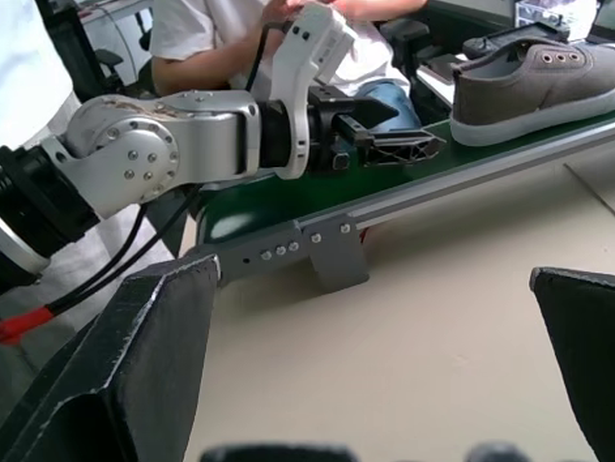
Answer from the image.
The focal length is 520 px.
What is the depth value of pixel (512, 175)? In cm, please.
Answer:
38.4 centimeters.
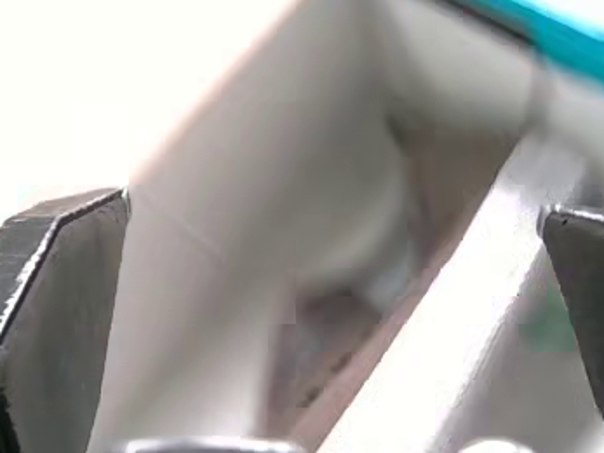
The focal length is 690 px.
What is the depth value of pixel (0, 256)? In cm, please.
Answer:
6.9 centimeters.
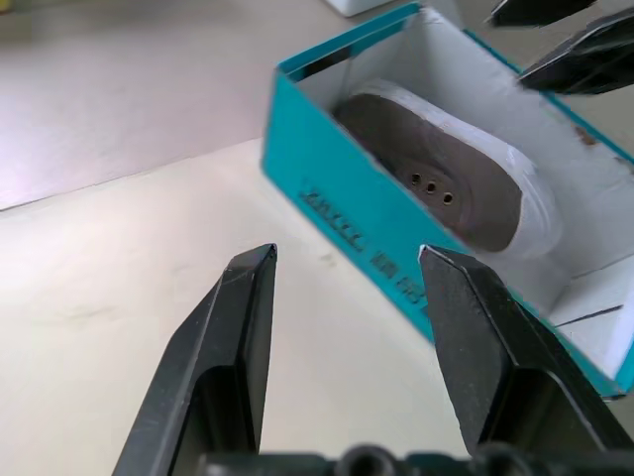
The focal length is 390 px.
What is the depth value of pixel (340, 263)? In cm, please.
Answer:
25.2 centimeters.
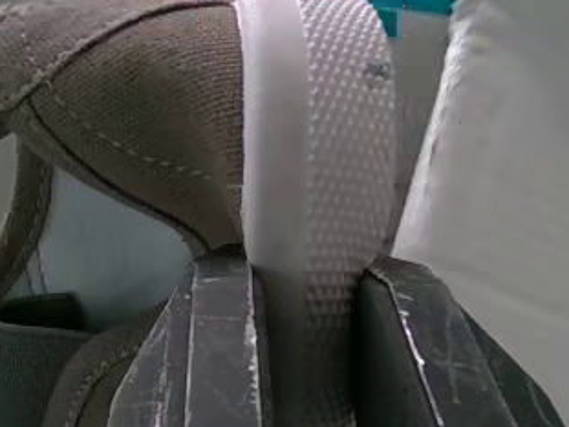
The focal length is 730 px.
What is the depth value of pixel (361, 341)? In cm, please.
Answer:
8.5 centimeters.
